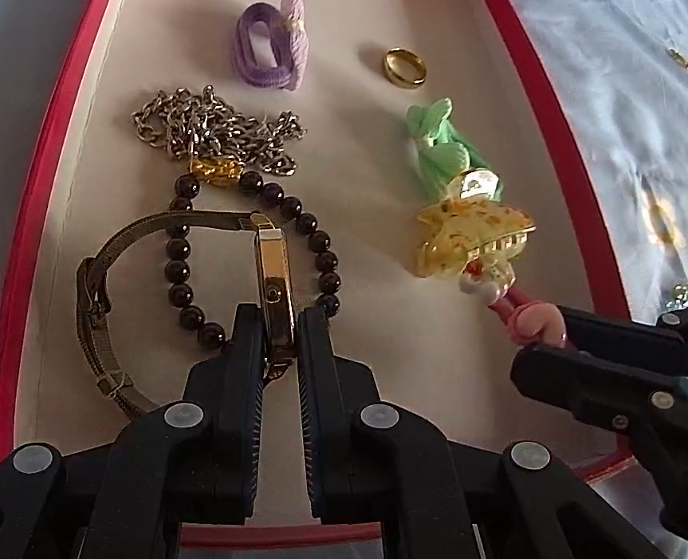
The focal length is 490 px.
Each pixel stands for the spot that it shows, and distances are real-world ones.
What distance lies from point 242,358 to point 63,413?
0.065 metres

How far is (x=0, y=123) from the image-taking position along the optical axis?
0.134 m

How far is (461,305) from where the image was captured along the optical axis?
0.598 feet

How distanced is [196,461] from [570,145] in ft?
0.675

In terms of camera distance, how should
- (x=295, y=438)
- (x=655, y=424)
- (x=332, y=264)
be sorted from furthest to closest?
(x=332, y=264) > (x=295, y=438) > (x=655, y=424)

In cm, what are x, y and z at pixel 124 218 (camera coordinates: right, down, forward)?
(-7.1, -1.8, 14.7)

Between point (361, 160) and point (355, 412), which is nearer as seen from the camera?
point (355, 412)

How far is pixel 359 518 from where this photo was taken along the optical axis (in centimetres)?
7.5

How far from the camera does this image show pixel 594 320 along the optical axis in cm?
14.7

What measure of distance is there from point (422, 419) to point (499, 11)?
9.97 inches

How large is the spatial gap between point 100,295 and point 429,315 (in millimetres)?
111

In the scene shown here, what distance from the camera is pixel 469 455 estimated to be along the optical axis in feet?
0.269

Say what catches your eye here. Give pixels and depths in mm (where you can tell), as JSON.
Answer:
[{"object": "silver chain", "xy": [214, 132]}, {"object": "watch", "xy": [272, 287], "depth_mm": 118}, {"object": "purple bow", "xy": [268, 47], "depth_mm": 187}, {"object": "red box", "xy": [27, 222], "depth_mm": 112}, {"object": "dark bead bracelet", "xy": [251, 254]}, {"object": "gold ring", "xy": [406, 67]}]

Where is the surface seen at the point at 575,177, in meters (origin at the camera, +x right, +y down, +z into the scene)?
(0.107, -0.042, 0.204)

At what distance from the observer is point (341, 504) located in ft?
0.240

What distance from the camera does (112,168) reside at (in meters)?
0.152

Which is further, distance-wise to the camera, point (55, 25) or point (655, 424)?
point (55, 25)

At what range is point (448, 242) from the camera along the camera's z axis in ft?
0.539
